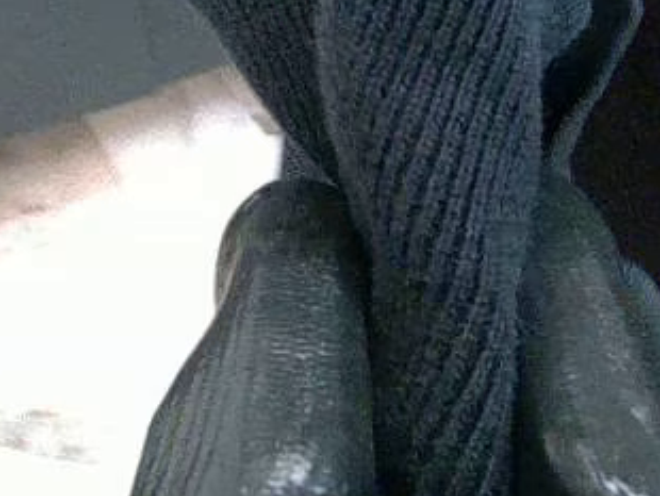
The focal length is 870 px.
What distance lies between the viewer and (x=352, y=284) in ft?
0.222

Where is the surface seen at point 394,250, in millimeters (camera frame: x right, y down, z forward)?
(5, 0, 65)

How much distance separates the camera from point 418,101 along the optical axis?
0.062 meters

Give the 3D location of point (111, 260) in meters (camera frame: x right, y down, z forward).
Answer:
(-0.288, 0.015, 1.152)

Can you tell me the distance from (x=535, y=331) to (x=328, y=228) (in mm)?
19

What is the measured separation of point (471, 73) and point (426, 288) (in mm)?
16

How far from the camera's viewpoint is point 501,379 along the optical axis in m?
0.062

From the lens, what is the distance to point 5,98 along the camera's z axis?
95.8cm

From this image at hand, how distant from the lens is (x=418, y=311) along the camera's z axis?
0.064m

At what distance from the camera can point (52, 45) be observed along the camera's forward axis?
935 mm

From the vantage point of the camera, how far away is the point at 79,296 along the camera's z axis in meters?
1.112

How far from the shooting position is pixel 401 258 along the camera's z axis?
6.4cm

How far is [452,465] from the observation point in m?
0.062

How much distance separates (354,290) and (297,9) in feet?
0.087

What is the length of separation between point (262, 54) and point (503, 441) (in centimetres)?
4.1

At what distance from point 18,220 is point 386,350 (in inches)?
48.63

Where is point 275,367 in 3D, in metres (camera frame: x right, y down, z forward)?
(-0.004, 0.008, 0.059)
